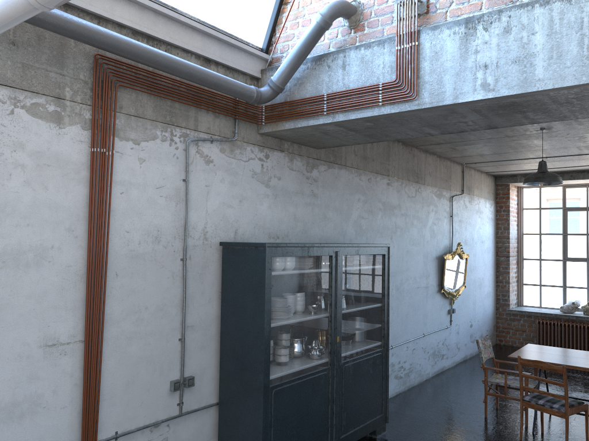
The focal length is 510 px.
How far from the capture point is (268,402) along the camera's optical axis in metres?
4.48

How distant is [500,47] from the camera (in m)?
3.82

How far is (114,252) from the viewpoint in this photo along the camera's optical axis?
3953mm

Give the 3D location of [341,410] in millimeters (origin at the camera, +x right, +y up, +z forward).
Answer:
(500, -2035, 5443)

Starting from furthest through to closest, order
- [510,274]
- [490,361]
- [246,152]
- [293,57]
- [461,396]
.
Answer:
1. [510,274]
2. [490,361]
3. [461,396]
4. [246,152]
5. [293,57]

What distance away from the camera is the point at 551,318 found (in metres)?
11.1

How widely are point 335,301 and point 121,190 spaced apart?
2480 millimetres

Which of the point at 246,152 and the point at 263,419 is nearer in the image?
the point at 263,419

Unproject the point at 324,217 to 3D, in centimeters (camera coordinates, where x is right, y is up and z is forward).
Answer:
(37, 4, 625)

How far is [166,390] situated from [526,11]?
4.12 metres

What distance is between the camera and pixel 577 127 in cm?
684

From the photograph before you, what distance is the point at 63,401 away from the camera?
3619 mm

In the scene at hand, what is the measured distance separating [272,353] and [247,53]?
9.66ft

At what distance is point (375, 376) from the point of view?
6.04 m

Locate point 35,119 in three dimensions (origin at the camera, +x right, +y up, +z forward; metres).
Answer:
(-1.77, 0.69, 3.49)

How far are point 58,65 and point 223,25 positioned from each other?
1.78 m

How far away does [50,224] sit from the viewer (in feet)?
11.7

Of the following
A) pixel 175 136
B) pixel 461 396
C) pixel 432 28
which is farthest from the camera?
pixel 461 396

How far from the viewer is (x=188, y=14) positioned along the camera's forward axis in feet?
14.9

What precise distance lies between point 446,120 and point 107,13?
9.70ft

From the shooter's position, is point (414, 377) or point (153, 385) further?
point (414, 377)

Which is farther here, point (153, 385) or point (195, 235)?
point (195, 235)

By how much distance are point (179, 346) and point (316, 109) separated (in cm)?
249
